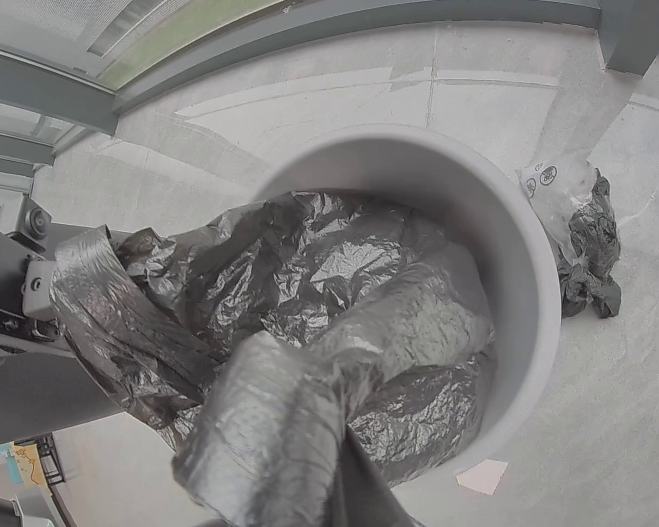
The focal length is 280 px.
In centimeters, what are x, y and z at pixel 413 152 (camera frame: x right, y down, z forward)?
(5.0, -6.5, 16.0)

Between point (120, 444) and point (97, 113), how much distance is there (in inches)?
51.45

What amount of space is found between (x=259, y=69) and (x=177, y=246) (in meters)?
0.604

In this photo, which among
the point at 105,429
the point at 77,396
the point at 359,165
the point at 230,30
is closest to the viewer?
the point at 359,165

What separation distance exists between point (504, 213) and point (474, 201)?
24 mm

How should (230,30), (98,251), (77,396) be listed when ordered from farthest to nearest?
(230,30)
(77,396)
(98,251)

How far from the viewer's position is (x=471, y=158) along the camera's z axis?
0.447 ft

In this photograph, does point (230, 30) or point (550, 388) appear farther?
point (230, 30)

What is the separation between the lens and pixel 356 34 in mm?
440

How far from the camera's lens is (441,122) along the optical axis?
0.374 metres

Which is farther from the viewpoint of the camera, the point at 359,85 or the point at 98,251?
the point at 359,85

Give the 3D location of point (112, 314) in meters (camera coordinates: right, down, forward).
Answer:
(-0.088, 0.020, 0.096)

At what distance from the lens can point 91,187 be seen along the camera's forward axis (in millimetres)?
987

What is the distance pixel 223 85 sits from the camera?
59.6cm

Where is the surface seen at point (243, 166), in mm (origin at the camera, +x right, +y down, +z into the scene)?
(-172, -196, 543)

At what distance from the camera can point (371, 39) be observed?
0.427 m

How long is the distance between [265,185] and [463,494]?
47.6 cm

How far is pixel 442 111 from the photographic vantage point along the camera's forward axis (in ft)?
1.225

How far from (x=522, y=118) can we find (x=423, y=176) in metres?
0.289

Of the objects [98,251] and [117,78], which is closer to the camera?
[98,251]

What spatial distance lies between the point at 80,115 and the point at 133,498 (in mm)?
1560

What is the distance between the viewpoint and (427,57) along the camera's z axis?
383 mm

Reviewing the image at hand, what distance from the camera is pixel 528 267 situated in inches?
5.01
